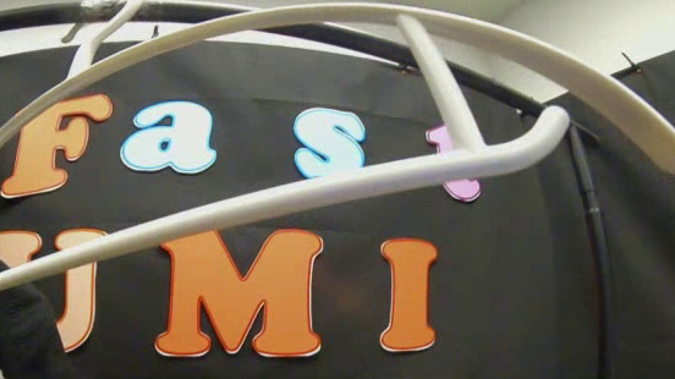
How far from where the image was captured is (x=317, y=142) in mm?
1061

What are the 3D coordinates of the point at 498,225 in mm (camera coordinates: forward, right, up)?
(1169, 509, -101)

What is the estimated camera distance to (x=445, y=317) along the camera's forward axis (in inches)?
38.81

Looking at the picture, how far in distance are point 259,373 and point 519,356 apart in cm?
79.0

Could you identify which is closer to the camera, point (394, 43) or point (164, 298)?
point (394, 43)

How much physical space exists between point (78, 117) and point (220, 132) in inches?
15.79

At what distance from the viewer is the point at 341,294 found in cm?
91.6

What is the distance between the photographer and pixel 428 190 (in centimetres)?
113.6

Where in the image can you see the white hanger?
[275,198]

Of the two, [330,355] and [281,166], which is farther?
[281,166]

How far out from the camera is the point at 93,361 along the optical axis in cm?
64.0

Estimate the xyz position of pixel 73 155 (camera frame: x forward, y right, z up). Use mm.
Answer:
(842, -652, 142)

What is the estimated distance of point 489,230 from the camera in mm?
1151

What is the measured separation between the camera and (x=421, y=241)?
1054mm

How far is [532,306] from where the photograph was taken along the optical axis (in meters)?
1.091

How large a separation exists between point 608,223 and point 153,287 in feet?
4.334

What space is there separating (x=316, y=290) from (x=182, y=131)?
577 mm

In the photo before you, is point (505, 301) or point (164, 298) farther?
point (505, 301)
